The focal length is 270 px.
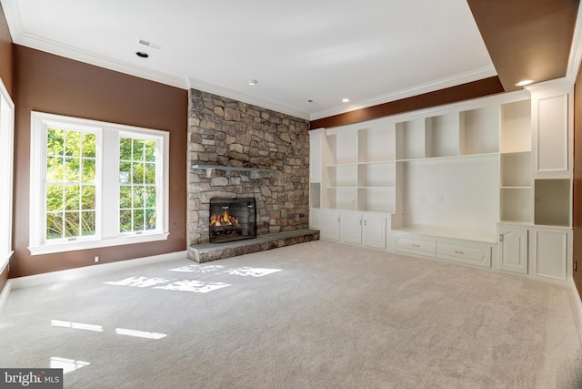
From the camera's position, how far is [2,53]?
2.72 metres

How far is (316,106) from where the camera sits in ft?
19.5

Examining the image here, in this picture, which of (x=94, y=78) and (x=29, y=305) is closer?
(x=29, y=305)

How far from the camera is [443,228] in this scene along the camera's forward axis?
16.5 ft

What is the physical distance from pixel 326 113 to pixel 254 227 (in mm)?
3120

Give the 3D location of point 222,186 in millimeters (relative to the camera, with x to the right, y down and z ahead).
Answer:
(-1297, -155, 5051)

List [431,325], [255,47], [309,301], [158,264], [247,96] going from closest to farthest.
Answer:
[431,325] < [309,301] < [255,47] < [158,264] < [247,96]

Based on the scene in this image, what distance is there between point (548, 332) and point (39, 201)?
18.2ft

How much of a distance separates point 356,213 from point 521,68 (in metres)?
3.47

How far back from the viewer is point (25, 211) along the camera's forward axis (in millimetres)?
3260

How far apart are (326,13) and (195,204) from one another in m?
3.47

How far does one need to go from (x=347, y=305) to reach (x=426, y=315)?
73 centimetres

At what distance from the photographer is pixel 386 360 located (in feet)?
6.14

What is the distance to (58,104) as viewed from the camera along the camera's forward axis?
3.47m

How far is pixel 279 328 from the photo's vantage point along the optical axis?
7.57 feet

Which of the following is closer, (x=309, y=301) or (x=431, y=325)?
(x=431, y=325)

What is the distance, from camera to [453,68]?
156 inches

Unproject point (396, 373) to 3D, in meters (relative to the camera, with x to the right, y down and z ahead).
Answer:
(0.69, 1.16, 1.74)

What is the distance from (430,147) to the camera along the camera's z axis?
5.13 meters

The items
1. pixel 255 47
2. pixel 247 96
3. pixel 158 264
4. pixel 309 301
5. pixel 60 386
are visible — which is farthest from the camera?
pixel 247 96

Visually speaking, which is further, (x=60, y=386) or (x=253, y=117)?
(x=253, y=117)

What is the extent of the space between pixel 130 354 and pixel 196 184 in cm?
310

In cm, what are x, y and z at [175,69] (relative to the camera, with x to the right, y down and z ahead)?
(-180, -193, 415)
